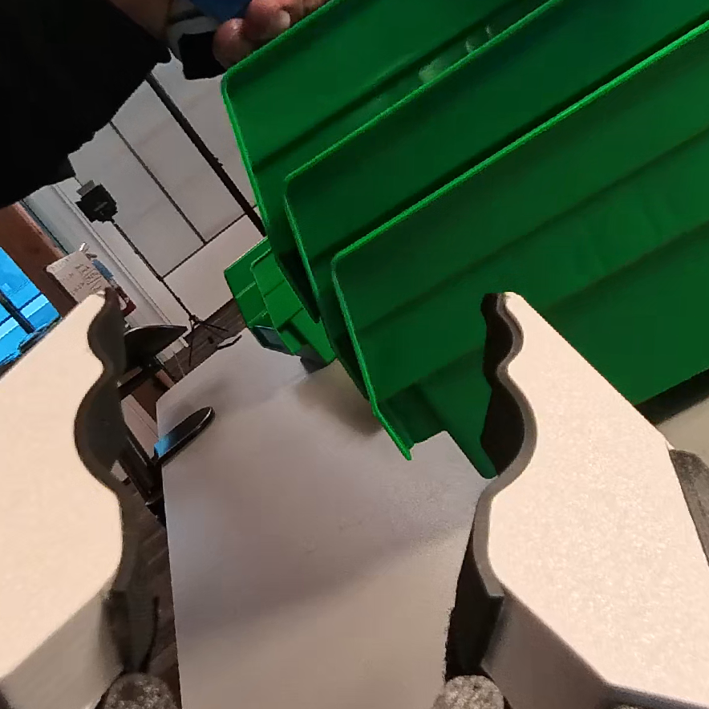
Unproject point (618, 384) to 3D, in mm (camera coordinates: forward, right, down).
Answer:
(216, 84, 10)

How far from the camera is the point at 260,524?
0.356 meters

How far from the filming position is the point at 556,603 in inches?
2.83

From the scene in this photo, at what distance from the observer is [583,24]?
0.565ft

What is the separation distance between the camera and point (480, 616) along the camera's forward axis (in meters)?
0.074

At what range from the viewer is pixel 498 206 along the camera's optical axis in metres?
0.185

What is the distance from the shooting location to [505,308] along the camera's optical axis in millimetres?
125

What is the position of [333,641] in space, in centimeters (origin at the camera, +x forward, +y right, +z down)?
(24.1, -0.9, 10.6)

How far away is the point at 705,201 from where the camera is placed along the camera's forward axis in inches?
7.47

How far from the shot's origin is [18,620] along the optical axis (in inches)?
2.53

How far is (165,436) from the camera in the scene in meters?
0.643

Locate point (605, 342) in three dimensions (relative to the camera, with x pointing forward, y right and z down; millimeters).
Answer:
(208, 77, -4)
